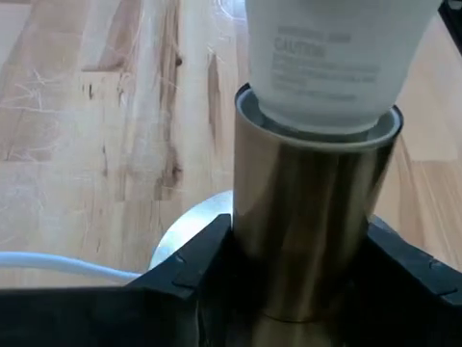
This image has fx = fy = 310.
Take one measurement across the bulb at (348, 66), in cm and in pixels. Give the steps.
Physical size ≈ 2.9 cm
Edges: (249, 66), (408, 66)
Size in the image = 408 - 249 = 159 px
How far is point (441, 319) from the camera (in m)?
0.055
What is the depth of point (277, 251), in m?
0.076
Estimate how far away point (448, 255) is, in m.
0.209
